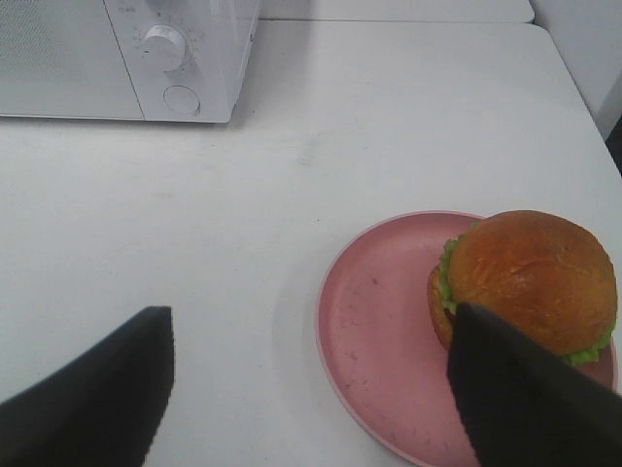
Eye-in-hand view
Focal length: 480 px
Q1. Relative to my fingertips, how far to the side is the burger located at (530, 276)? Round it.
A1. 13 cm right

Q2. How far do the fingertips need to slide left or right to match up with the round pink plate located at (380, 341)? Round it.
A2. 6 cm right

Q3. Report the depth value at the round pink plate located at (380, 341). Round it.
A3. 37 cm

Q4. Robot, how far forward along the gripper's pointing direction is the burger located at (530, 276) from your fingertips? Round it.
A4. 15 cm

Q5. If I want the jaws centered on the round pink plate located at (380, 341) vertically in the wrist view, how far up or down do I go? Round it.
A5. 15 cm down

